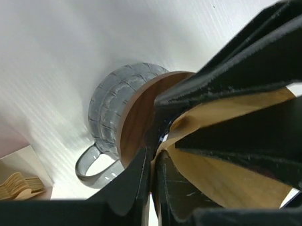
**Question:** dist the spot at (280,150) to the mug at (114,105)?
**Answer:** 6.3 inches or so.

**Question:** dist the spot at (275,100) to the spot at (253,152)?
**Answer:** 1.8 inches or so.

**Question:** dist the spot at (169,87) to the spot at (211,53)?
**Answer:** 5.8 inches or so.

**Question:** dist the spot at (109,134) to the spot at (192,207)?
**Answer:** 7.0 inches or so.

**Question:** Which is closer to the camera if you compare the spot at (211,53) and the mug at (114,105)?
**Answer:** That would be the mug at (114,105).

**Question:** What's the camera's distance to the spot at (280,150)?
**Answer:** The spot at (280,150) sits about 4.0 inches away.

